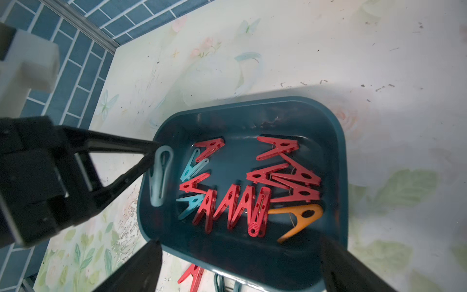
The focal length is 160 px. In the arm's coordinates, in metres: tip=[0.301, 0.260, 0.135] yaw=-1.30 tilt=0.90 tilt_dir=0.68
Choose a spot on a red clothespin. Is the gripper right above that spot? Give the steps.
Red clothespin: at (282, 145)
Going straight down, the gripper lands at: (282, 229)
Offset right in the picture ≈ 0.010 m
Offset up in the picture ≈ 0.097 m
Picture right, in the arm's axes = (cos(yaw), sin(yaw)) = (cos(-1.30), sin(-1.30)) = (0.267, -0.964)
Picture up, in the arm's axes = (-sin(yaw), cos(yaw)) = (0.964, 0.267)
Move = offset right * picture right + offset up * picture up = 0.010 * (0.267, -0.964) + 0.097 * (0.964, 0.267) = (0.096, 0.016) m
Goal = tip + move = (0.301, 0.260) + (0.096, 0.016) = (0.397, 0.276) m
Length of the move = sqrt(0.096^2 + 0.016^2) = 0.097 m
Lined up (within 0.02 m)? 0.097 >= 0.02, so no
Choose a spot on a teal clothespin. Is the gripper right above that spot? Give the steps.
Teal clothespin: at (195, 200)
Going straight down, the gripper lands at: (282, 229)
Offset right in the picture ≈ -0.129 m
Offset up in the picture ≈ 0.035 m
Picture right, in the arm's axes = (cos(yaw), sin(yaw)) = (cos(-1.30), sin(-1.30)) = (0.267, -0.964)
Picture up, in the arm's axes = (-sin(yaw), cos(yaw)) = (0.964, 0.267)
Move = offset right * picture right + offset up * picture up = -0.129 * (0.267, -0.964) + 0.035 * (0.964, 0.267) = (-0.001, 0.134) m
Goal = tip + move = (0.301, 0.260) + (-0.001, 0.134) = (0.300, 0.394) m
Length of the move = sqrt((-0.001)^2 + 0.134^2) = 0.134 m
Lined up (within 0.02 m)? 0.134 >= 0.02, so no
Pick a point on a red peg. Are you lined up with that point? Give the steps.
Red peg: at (195, 271)
Going straight down, the gripper lands at: (282, 229)
Offset right in the picture ≈ -0.120 m
Offset up in the picture ≈ -0.053 m
Picture right, in the arm's axes = (cos(yaw), sin(yaw)) = (cos(-1.30), sin(-1.30)) = (0.267, -0.964)
Picture up, in the arm's axes = (-sin(yaw), cos(yaw)) = (0.964, 0.267)
Move = offset right * picture right + offset up * picture up = -0.120 * (0.267, -0.964) + (-0.053) * (0.964, 0.267) = (-0.083, 0.102) m
Goal = tip + move = (0.301, 0.260) + (-0.083, 0.102) = (0.218, 0.362) m
Length of the move = sqrt((-0.083)^2 + 0.102^2) = 0.132 m
Lined up (within 0.02 m)? 0.132 >= 0.02, so no
